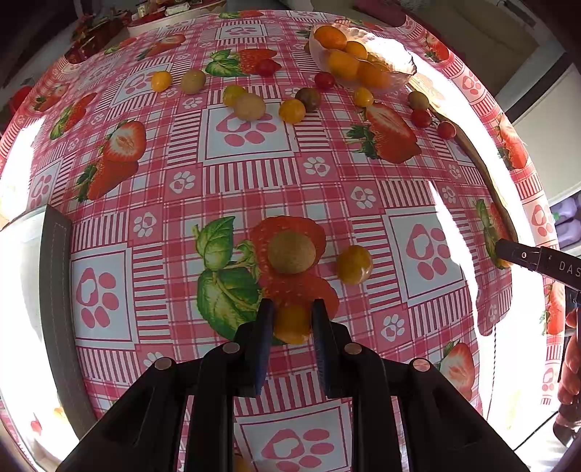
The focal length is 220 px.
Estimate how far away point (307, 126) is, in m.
0.17
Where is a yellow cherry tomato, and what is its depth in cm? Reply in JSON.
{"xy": [354, 263], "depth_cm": 12.4}
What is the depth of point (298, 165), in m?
0.15
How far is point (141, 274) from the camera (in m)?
0.12
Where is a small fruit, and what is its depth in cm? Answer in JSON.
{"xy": [249, 107], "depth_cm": 14.5}
